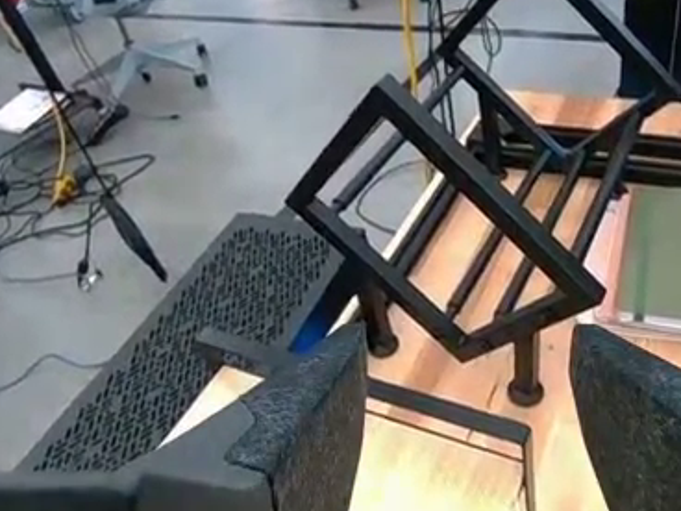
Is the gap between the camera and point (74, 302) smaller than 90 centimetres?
No.

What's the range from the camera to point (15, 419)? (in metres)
Point (15, 419) sits about 1.620 metres away.

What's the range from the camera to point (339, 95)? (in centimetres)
Approximately 253.7 centimetres.

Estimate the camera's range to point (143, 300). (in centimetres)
Somewhere near 183.6 centimetres.

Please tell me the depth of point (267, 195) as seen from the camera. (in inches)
About 82.9 inches from the camera.

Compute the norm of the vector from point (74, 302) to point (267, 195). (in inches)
~26.6 inches

